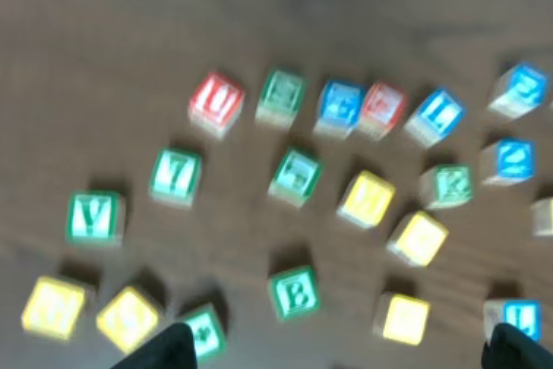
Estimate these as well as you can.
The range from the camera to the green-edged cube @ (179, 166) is 13.3 inches.
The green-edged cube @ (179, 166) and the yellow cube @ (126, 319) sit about 4.3 inches from each other.
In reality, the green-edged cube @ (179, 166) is 1.3 inches wide.
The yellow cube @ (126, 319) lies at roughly 12.4 inches from the camera.
